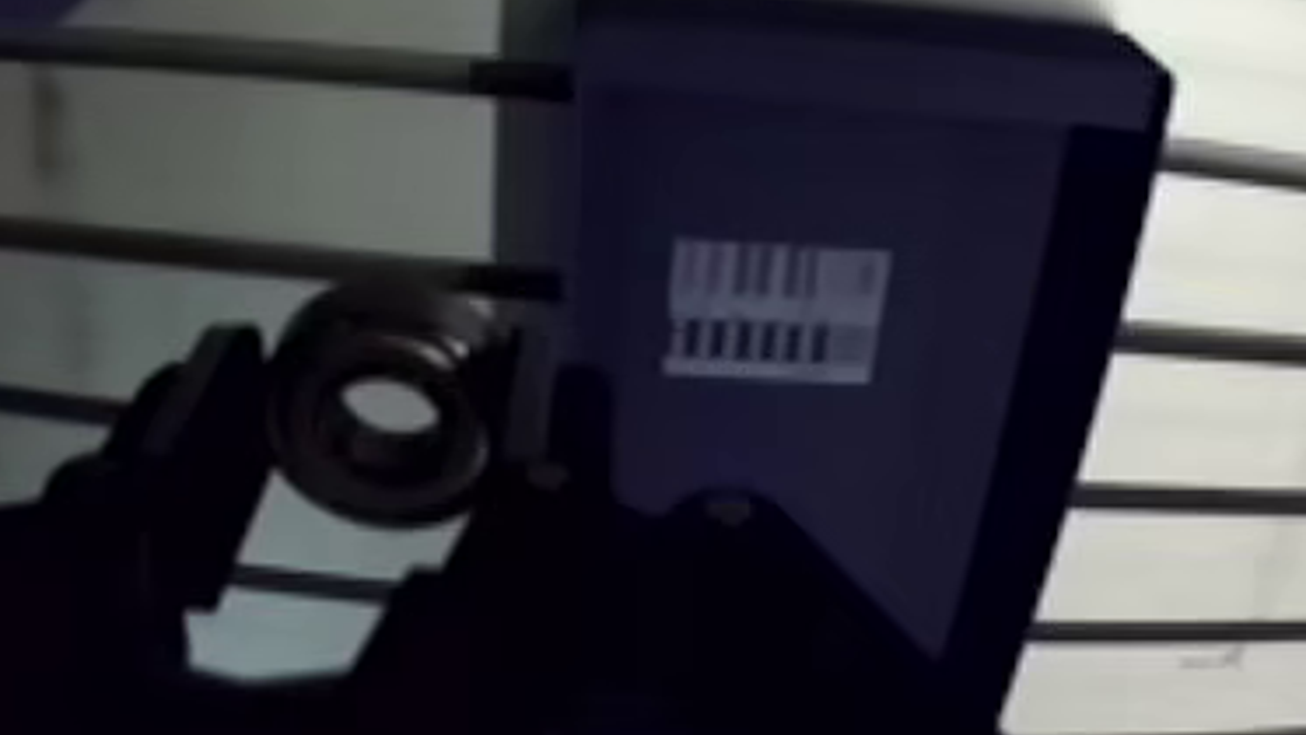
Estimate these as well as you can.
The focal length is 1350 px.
Query: I need the length of the white barcode label. A rough figure will do.
Result: 2 inches.
Query: Estimate the camera's range to the white barcode label. A rough figure will do.
Result: 12 inches.
